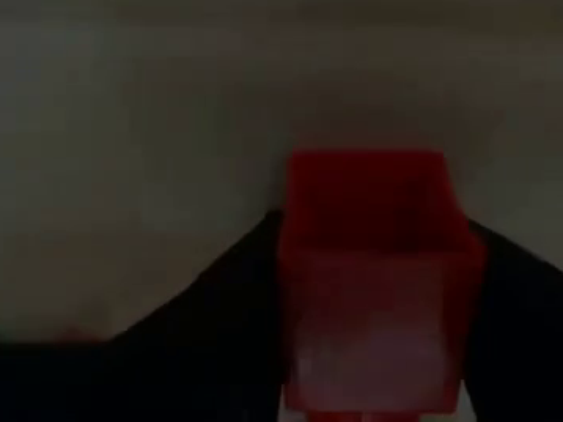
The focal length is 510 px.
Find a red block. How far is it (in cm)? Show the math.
Location: (406, 293)
Edge pixels: (280, 285), (478, 285)
Size in pixels = 478 - 280 = 198 px
Physical size ~ 3.1 cm
Distance from the camera = focal length * physical size / size in pixels = 510 * 3.1 / 198 = 8.0 cm
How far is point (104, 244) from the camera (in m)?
0.118
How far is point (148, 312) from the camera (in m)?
0.126
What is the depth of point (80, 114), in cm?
10.4
